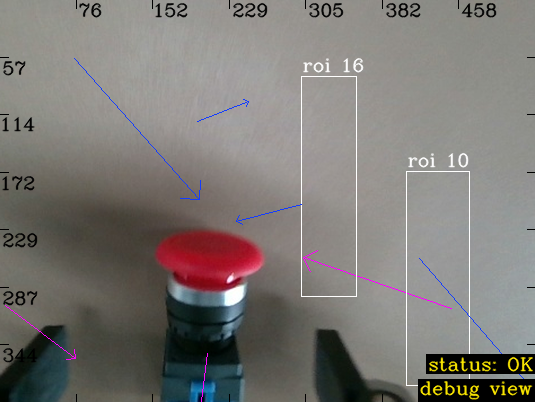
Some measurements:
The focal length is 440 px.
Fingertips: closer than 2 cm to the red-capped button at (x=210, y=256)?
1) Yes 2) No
2
